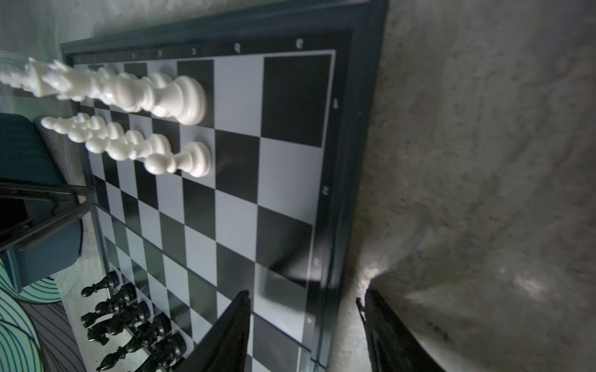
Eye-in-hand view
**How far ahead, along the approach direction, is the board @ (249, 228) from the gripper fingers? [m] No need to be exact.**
0.03 m

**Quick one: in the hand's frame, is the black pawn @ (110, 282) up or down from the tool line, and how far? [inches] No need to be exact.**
Down 4 in

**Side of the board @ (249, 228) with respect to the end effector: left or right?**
Left

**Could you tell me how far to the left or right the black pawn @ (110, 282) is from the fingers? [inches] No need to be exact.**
Left 8 in

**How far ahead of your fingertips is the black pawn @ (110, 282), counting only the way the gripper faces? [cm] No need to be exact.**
10 cm

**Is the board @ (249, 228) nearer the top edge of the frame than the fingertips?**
Yes

